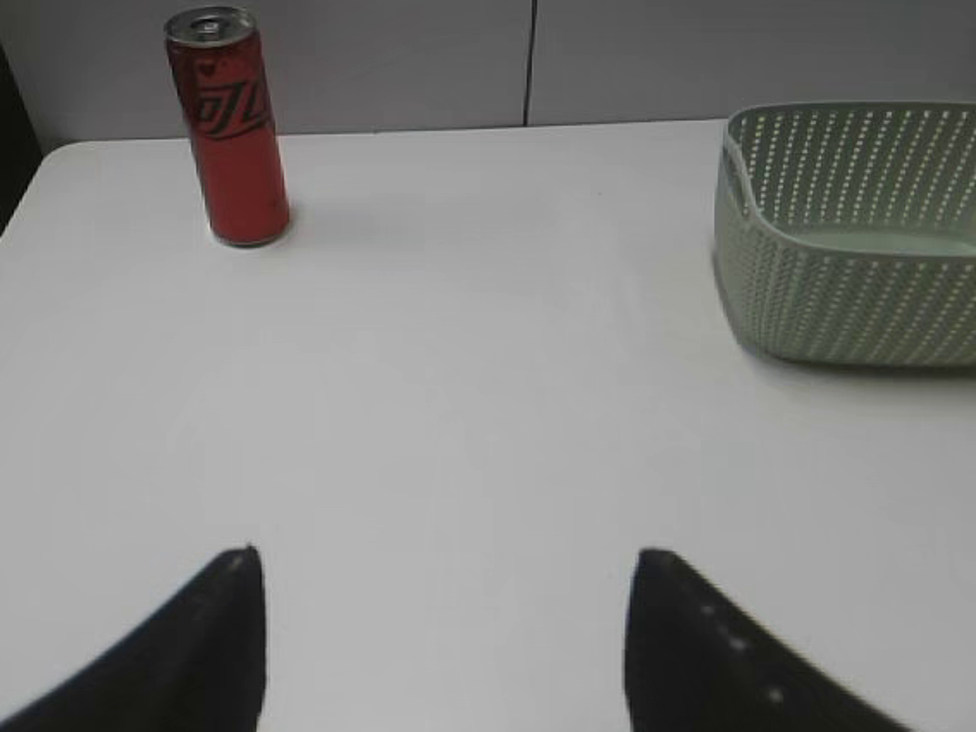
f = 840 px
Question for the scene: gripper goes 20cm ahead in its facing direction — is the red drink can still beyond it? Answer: yes
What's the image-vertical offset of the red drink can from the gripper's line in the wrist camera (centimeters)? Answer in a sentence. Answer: To bring the jaws onto the red drink can vertically in the wrist view, the gripper should travel 3.7cm up.
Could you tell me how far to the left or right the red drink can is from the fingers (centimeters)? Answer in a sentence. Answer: The horizontal offset in the image from the tool tip to the red drink can is 11.7cm left.
